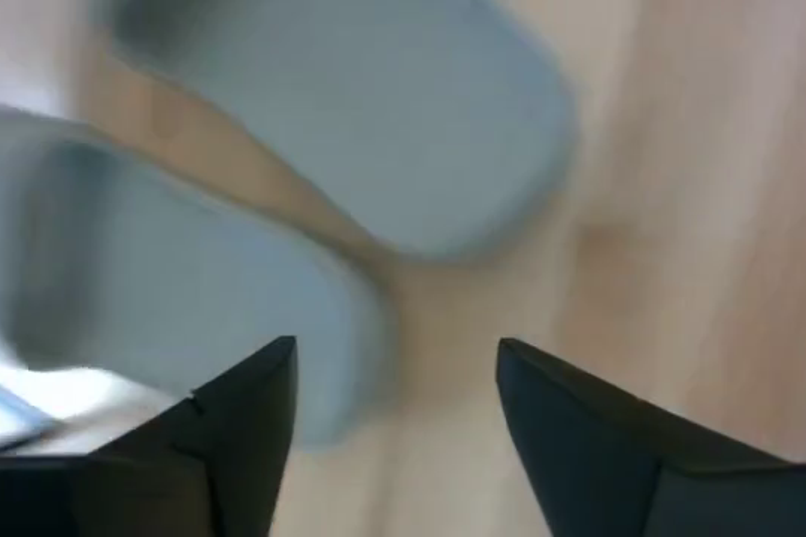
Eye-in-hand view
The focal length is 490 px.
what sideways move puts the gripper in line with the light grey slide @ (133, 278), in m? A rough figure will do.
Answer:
Left: 0.12 m.
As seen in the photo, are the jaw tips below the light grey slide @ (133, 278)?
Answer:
Yes.
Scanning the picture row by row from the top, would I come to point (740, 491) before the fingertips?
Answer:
No.
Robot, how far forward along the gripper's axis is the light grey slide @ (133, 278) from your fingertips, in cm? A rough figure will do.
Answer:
12 cm.
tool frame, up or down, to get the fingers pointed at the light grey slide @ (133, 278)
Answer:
Down.
